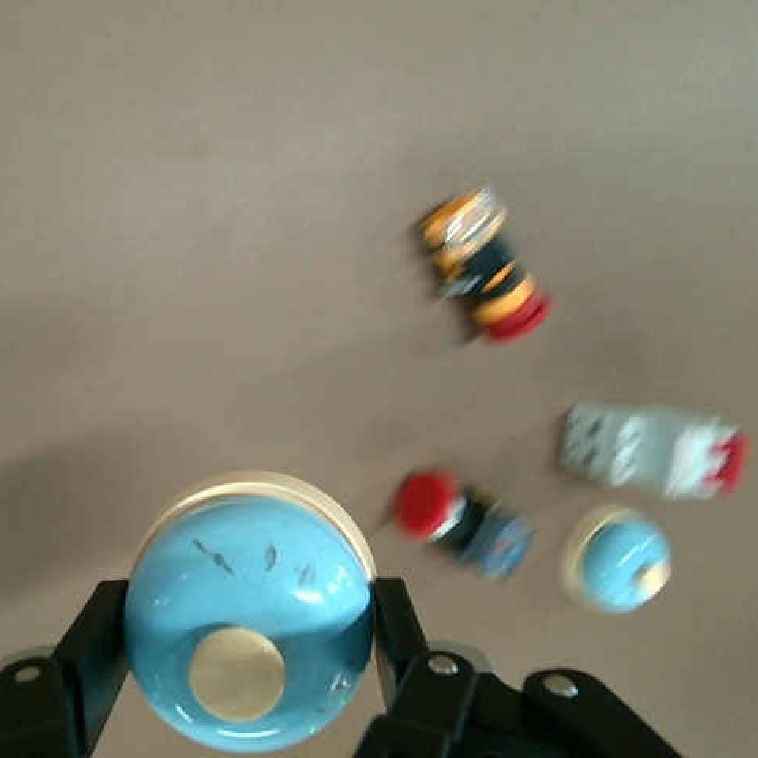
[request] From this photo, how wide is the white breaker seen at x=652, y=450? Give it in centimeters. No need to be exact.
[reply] ~5 cm
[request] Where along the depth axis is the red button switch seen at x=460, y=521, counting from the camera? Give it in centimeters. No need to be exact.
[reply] ~34 cm
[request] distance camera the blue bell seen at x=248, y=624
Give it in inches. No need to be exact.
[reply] ~5 in
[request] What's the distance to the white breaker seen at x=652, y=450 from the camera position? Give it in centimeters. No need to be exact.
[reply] ~35 cm
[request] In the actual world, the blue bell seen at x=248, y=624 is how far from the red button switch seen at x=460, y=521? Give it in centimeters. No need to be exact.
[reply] ~24 cm
